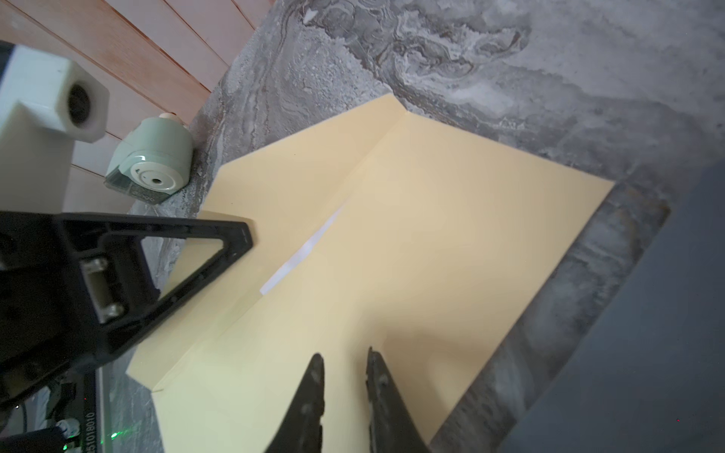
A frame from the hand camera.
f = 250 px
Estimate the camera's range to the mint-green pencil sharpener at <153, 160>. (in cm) About 25.3 centimetres
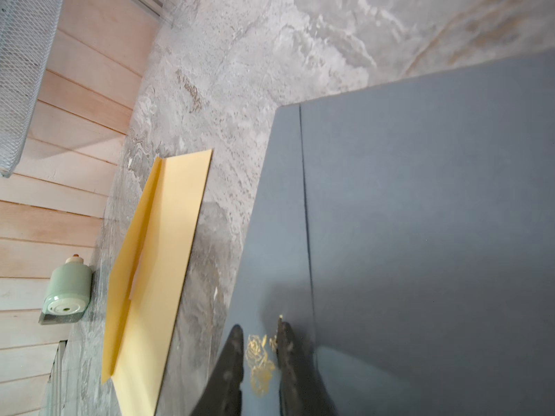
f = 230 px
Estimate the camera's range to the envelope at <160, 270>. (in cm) About 19.9 centimetres
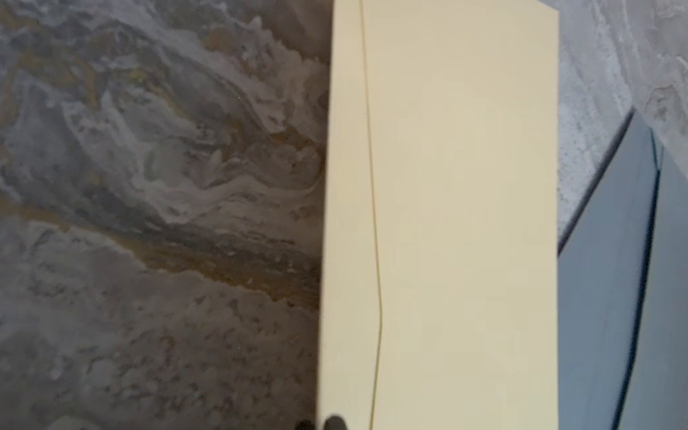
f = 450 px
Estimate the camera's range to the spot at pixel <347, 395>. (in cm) About 12.0 centimetres
